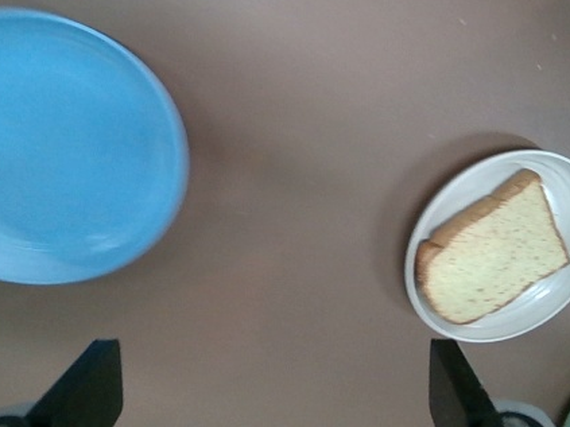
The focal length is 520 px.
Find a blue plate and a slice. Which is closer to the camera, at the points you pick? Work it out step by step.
Blue plate: pixel (31, 159), depth ≈ 37.9 cm
Slice: pixel (501, 244), depth ≈ 48.0 cm
Compare the depths: 37.9 < 48.0
Closer to the camera: blue plate
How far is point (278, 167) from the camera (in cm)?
42.9
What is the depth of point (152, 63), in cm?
37.9
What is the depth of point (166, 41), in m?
0.376
